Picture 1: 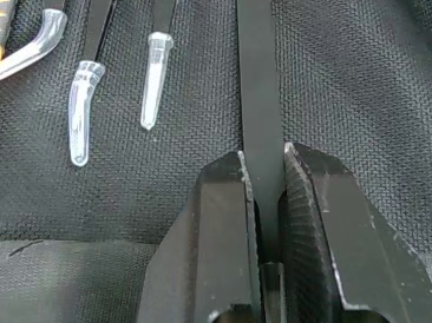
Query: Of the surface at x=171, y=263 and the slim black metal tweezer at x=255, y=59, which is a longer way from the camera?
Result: slim black metal tweezer at x=255, y=59
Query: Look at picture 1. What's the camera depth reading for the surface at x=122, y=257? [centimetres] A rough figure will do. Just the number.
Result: 10
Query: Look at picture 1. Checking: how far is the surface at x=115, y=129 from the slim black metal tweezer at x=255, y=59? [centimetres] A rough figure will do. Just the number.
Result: 4
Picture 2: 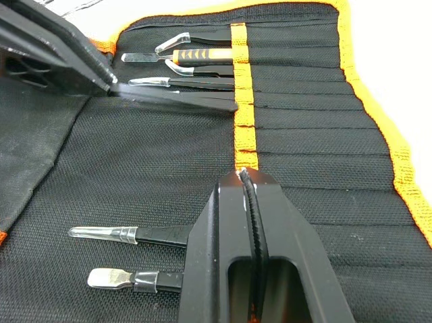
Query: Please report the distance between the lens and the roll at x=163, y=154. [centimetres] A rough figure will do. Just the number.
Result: 13
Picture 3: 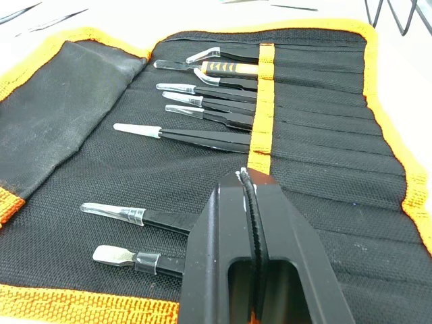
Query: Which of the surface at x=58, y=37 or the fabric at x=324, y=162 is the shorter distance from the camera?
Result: fabric at x=324, y=162
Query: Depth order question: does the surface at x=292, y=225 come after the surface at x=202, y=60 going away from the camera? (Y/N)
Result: N
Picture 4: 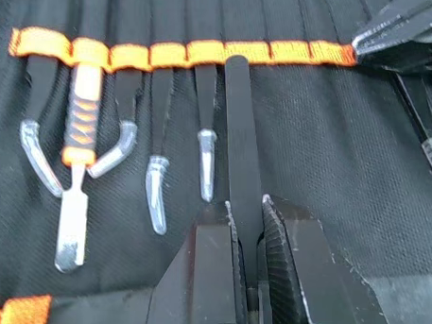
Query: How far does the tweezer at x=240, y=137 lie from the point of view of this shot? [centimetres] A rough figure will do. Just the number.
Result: 12
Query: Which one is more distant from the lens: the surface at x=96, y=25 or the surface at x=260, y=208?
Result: surface at x=96, y=25
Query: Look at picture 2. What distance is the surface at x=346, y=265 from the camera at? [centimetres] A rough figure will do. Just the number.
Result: 9
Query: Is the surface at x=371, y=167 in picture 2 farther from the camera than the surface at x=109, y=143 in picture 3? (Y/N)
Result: N
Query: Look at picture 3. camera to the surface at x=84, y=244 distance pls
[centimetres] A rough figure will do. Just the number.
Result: 10
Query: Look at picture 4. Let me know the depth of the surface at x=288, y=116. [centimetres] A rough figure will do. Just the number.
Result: 14
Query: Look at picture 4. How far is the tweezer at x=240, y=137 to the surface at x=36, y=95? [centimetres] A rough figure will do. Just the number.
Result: 7
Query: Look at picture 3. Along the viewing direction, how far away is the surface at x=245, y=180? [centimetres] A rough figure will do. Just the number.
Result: 9
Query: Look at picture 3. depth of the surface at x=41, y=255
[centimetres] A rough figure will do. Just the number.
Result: 10
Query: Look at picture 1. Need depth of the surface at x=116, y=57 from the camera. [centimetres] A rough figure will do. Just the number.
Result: 12
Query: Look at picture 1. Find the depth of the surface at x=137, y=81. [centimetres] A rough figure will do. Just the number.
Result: 11
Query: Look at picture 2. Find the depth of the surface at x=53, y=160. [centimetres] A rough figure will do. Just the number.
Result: 13
